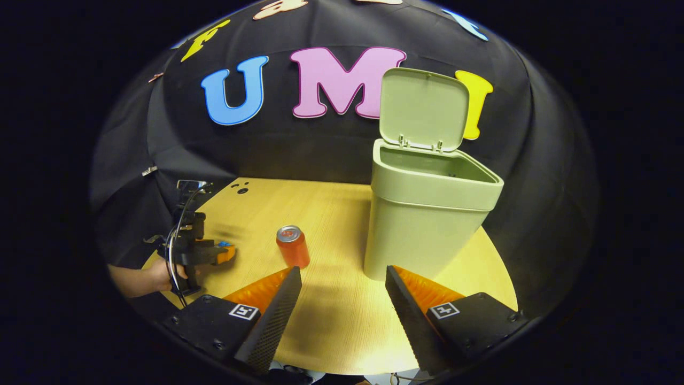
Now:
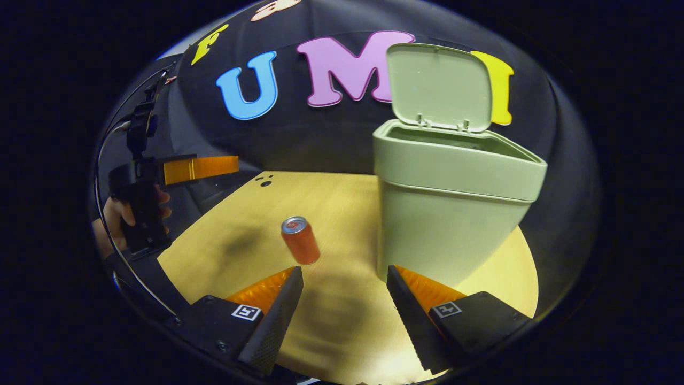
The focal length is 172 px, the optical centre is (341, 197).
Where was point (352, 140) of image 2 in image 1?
[331, 151]
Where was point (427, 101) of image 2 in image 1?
[411, 124]
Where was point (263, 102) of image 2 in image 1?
[247, 108]
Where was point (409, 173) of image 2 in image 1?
[400, 192]
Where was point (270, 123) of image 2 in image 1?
[250, 130]
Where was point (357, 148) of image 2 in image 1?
[334, 159]
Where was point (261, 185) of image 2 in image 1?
[237, 192]
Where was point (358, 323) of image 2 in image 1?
[355, 317]
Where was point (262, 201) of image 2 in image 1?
[242, 209]
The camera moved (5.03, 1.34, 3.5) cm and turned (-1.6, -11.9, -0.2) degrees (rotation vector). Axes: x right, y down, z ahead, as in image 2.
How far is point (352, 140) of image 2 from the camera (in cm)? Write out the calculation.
Same point in image 1: (331, 151)
Lens distortion: too large to triangulate
Depth by eye ≈ 56.4 cm
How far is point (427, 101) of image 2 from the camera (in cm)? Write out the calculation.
Same point in image 1: (411, 124)
Lens distortion: too large to triangulate
Depth by eye ≈ 22.9 cm
